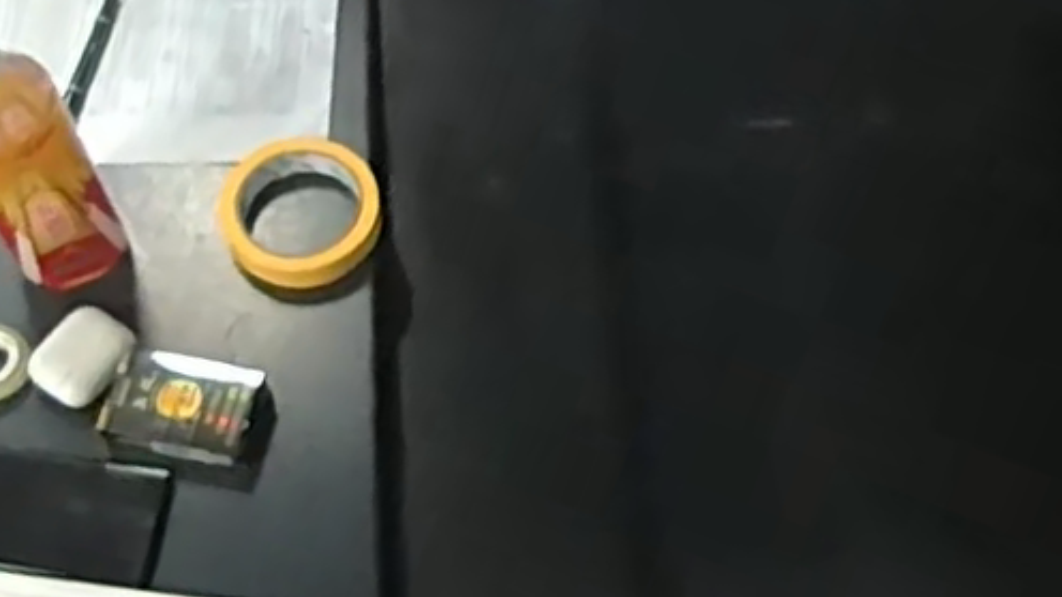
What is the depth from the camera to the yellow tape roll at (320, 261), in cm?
77.0
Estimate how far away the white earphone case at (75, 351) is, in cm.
73.2
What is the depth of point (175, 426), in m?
0.70
